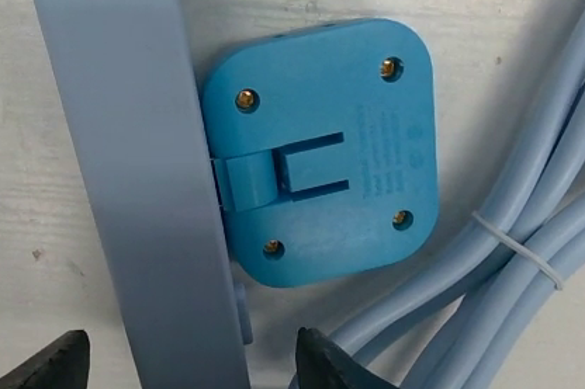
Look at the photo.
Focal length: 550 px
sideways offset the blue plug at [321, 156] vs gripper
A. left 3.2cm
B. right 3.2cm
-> B.
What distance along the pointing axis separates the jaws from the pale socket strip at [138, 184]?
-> 0.7cm.
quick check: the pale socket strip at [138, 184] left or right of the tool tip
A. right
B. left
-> B.
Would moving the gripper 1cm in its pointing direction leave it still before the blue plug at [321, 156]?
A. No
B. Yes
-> B.
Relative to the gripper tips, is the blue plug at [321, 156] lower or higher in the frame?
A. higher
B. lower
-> A.
